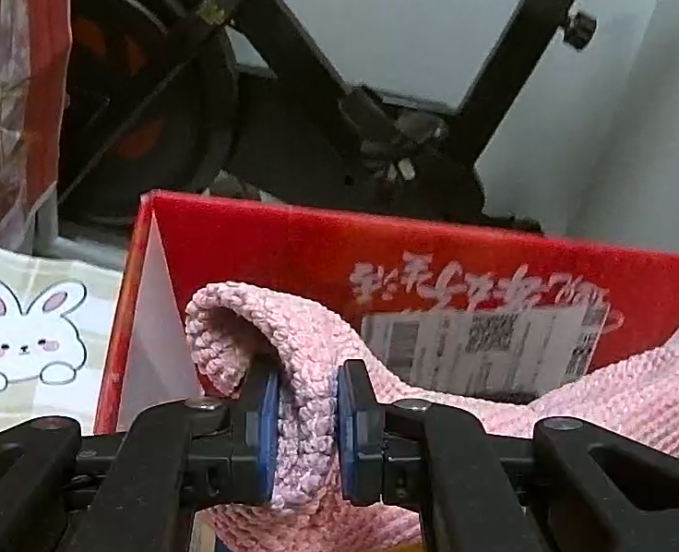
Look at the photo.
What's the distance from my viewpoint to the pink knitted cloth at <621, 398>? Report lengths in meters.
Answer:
0.204 m.
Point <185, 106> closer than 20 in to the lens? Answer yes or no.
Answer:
No.
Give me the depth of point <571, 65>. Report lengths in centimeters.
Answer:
117.4 cm.
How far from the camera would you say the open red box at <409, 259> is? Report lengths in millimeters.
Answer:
309 mm.
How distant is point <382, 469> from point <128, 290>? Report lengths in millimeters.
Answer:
157 mm.
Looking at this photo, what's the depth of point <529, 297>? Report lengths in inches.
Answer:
13.0 in.
